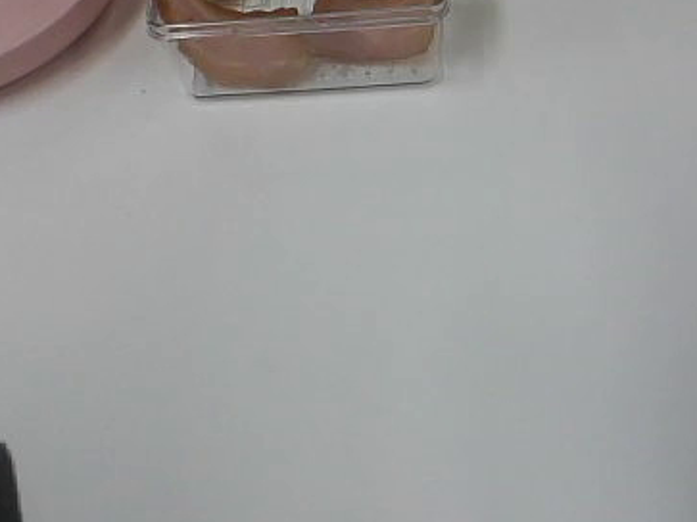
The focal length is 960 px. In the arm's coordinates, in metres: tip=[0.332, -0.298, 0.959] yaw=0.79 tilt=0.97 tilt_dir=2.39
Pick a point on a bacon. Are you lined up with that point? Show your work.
Bacon: at (248, 29)
Spot straight below the gripper: below the picture
Offset right in the picture ≈ -0.050 m
Offset up in the picture ≈ 0.268 m
Picture right, in the arm's axes = (cos(yaw), sin(yaw)) = (cos(0.79), sin(0.79)) = (0.704, 0.710)
Picture up, in the arm's axes = (-sin(yaw), cos(yaw)) = (-0.710, 0.704)
Move = offset right × picture right + offset up × picture up = -0.050 × (0.704, 0.710) + 0.268 × (-0.710, 0.704) = (-0.225, 0.153) m
New position = tip + move = (0.332, -0.298) + (-0.225, 0.153) = (0.107, -0.145) m
Length of the move = √((-0.225)² + 0.153²) = 0.272 m
Lined up (within 0.02 m)? 0.272 ≥ 0.02, so no
